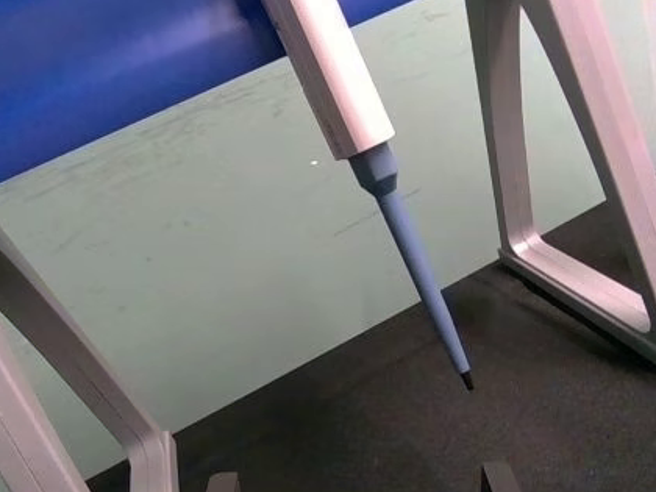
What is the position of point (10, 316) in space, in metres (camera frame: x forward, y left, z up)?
(0.311, 0.160, -0.036)

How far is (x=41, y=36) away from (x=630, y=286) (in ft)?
1.096

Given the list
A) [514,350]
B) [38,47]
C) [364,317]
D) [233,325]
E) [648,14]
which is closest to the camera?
[38,47]

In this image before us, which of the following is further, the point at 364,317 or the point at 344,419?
the point at 364,317

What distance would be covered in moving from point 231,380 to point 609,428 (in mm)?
577

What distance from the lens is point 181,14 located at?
0.774 ft

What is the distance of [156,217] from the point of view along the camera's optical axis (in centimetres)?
68.8

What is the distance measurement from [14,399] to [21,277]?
0.267ft

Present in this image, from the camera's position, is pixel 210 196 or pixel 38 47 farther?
pixel 210 196

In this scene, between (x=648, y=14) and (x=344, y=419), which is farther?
(x=344, y=419)

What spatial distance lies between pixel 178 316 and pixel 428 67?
1.366 feet

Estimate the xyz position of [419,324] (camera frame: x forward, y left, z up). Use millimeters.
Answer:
(421, -63, -53)

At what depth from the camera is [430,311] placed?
25.2 centimetres

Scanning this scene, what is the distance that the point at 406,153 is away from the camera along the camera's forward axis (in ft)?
2.448

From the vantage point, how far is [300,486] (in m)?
0.332

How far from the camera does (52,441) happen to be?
0.800ft

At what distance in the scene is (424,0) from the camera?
0.686 m

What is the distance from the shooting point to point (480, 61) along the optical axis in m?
0.341

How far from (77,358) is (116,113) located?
0.163 meters

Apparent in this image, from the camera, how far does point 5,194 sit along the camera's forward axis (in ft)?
2.056

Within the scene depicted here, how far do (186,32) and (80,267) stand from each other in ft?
1.653

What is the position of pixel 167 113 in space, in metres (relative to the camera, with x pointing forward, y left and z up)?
(0.648, 0.168, 0.139)

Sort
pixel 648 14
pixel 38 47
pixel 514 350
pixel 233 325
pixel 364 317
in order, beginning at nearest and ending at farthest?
1. pixel 38 47
2. pixel 648 14
3. pixel 514 350
4. pixel 233 325
5. pixel 364 317
